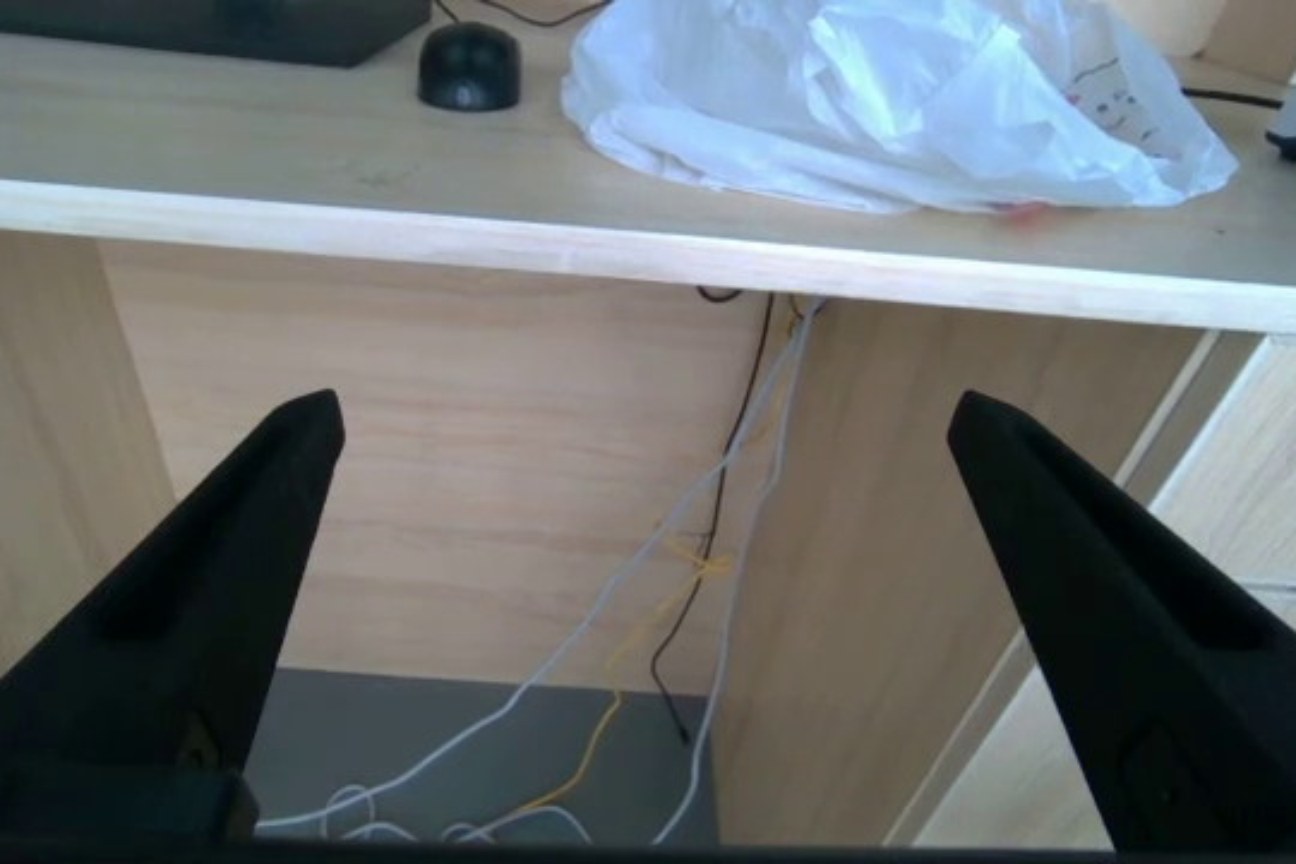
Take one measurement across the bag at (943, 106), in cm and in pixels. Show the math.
Actual span: about 27.3 cm
Endpoints: (565, 106), (1191, 106)
Span in pixels = 1191 - 565 = 626 px
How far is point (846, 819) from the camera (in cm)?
63.1
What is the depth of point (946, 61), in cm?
23.3
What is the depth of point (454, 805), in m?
1.035
